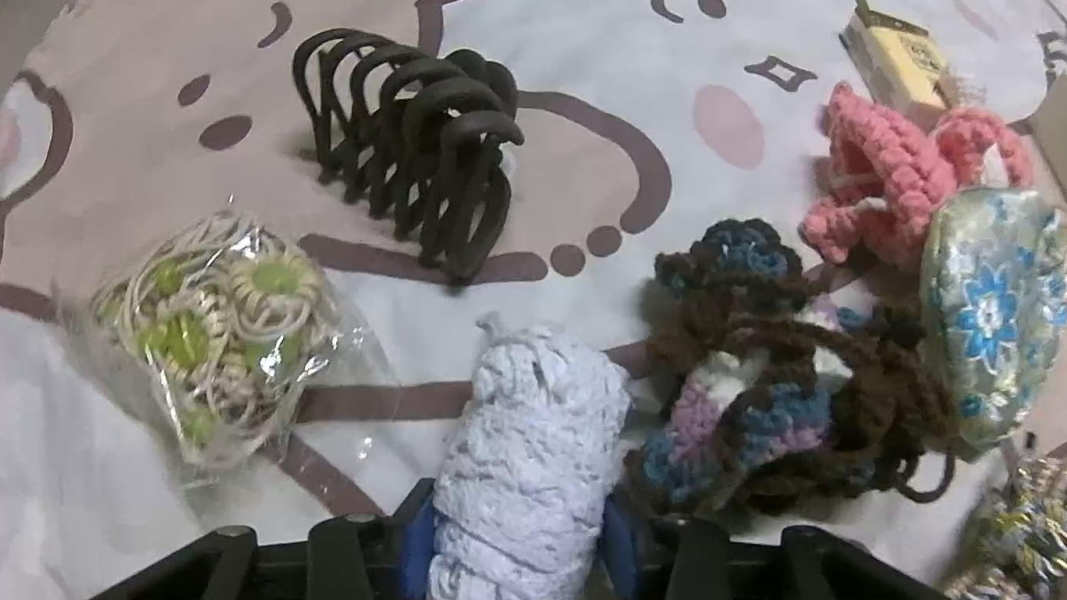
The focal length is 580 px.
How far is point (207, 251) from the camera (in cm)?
15.8
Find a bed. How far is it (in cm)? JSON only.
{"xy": [677, 45], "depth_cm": 22.9}
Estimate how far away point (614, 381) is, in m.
0.136
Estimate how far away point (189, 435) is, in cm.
13.8
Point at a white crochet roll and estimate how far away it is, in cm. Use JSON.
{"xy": [527, 483], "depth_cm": 12.2}
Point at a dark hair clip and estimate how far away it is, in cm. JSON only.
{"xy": [420, 164], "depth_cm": 17.2}
